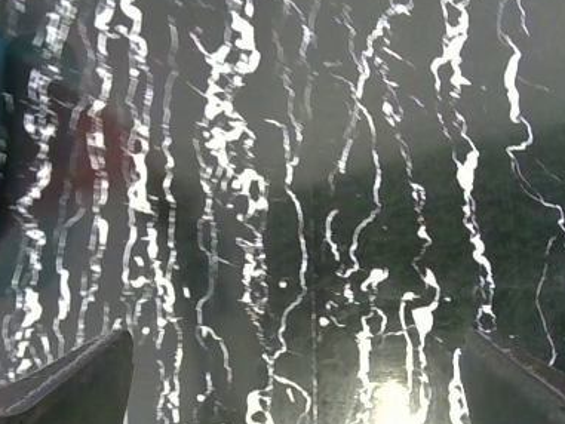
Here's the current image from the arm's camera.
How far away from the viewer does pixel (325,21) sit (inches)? 20.0 in
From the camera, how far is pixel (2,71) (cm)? 75.0 cm
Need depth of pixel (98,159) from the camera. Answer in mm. 626 mm
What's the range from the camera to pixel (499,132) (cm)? 40.8 cm
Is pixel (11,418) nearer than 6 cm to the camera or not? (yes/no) No
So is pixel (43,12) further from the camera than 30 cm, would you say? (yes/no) Yes
